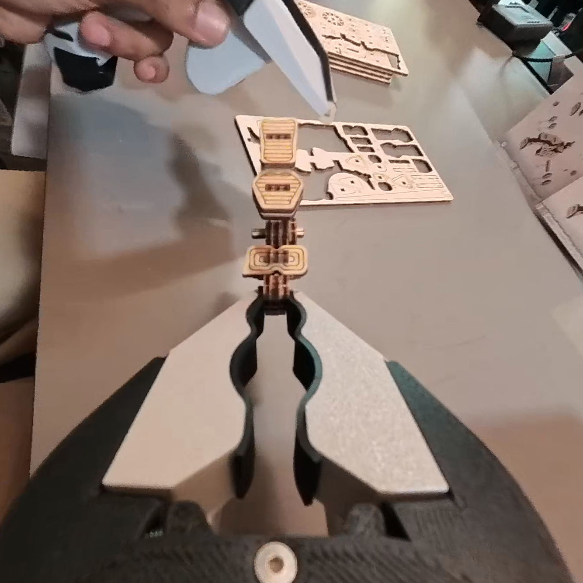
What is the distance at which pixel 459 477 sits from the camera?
0.064m

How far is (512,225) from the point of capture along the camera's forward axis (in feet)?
1.040

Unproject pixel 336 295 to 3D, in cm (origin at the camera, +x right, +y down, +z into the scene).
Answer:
(2.7, 0.4, 21.6)

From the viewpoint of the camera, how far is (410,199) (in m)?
0.288

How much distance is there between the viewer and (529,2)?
2.150m

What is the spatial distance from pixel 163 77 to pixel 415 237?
199 mm

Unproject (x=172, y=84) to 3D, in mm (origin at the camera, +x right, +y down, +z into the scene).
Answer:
(-91, -154, 277)

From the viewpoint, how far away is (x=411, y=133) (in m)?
0.341

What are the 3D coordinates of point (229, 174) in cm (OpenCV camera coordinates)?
(-4.3, -7.8, 24.5)

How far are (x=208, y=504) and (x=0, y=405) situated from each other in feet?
0.800

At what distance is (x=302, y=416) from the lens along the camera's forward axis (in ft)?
0.251

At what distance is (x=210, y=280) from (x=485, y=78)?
1.573 feet

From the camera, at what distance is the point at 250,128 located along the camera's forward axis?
0.900ft

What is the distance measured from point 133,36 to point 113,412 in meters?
0.204

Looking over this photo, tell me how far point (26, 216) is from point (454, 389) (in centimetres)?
36.6

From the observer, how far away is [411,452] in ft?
0.224

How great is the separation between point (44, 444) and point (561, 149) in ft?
1.438

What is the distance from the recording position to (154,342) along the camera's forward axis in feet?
0.540
